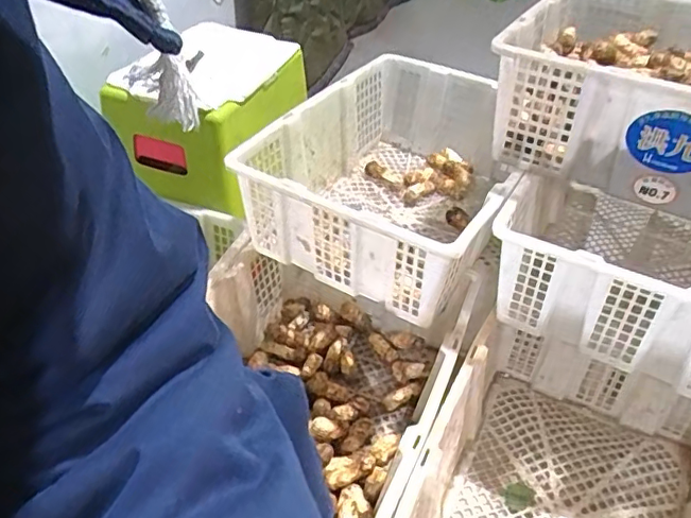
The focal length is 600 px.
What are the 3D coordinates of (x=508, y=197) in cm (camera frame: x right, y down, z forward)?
(21.2, -7.9, 77.3)

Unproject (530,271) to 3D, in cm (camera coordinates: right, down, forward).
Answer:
(23.0, 1.5, 74.2)

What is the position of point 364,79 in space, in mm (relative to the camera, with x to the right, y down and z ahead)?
(35, -331, 1095)

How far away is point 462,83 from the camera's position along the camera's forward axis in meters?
1.097

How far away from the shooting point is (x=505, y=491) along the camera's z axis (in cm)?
80.7

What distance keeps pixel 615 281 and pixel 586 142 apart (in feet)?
0.621

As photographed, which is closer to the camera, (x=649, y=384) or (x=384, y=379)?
(x=649, y=384)

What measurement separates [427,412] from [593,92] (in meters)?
0.437

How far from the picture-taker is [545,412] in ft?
2.951

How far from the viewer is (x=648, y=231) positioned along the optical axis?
0.992 meters

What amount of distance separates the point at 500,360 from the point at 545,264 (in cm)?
28.0

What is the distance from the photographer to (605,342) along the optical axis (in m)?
0.746

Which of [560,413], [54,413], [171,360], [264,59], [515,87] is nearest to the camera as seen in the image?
[54,413]

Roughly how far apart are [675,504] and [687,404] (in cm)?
13.5

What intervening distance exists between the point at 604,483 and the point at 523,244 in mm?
359

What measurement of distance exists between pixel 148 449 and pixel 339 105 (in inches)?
34.54

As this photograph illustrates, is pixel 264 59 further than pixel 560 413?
Yes

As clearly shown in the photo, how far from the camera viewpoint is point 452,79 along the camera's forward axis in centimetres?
110.5

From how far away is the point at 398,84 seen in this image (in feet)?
3.901

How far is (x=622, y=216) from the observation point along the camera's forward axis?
39.41 inches

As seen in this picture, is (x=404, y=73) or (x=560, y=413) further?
(x=404, y=73)

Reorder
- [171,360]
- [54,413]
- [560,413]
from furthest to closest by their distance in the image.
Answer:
[560,413]
[171,360]
[54,413]

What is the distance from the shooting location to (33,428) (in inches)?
9.84
